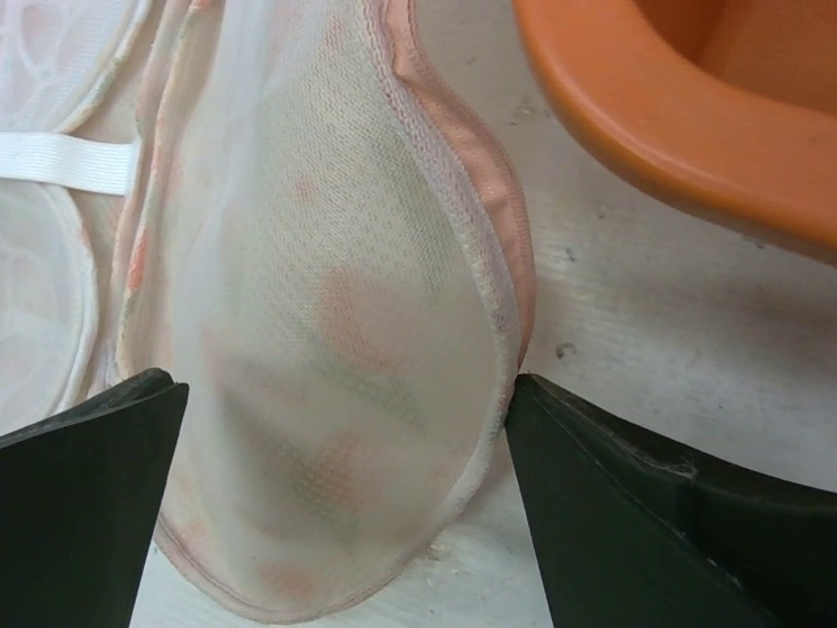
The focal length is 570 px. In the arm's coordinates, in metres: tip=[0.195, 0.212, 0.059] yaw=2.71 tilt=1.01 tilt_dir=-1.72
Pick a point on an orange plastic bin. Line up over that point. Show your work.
Orange plastic bin: at (735, 98)
Where the gripper would land: (340, 382)
Error right in the picture ≈ 0.081 m
Error up in the picture ≈ 0.039 m
Picture right, in the arm's axes = (cos(yaw), sin(yaw)) = (cos(2.71), sin(2.71)) = (-0.908, 0.418)
Picture up, in the arm's axes = (-sin(yaw), cos(yaw)) = (-0.418, -0.908)
Move = error right × picture right + error up × picture up = 0.081 × (-0.908, 0.418) + 0.039 × (-0.418, -0.908) = (-0.090, -0.002) m
Target = tip + move = (0.195, 0.212) + (-0.090, -0.002) = (0.105, 0.210) m
Length of the move = √((-0.090)² + (-0.002)²) = 0.090 m
Already lined up (within 0.02 m)? 0.090 ≥ 0.02, so no
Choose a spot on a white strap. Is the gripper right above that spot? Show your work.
White strap: at (45, 157)
Where the gripper would land: (340, 382)
Error right in the picture ≈ -0.176 m
Error up in the picture ≈ 0.101 m
Picture right, in the arm's axes = (cos(yaw), sin(yaw)) = (cos(2.71), sin(2.71)) = (-0.908, 0.418)
Picture up, in the arm's axes = (-sin(yaw), cos(yaw)) = (-0.418, -0.908)
Move = error right × picture right + error up × picture up = -0.176 × (-0.908, 0.418) + 0.101 × (-0.418, -0.908) = (0.118, -0.165) m
Target = tip + move = (0.195, 0.212) + (0.118, -0.165) = (0.313, 0.047) m
Length of the move = √(0.118² + (-0.165)²) = 0.203 m
Lined up (within 0.02 m)? 0.203 ≥ 0.02, so no
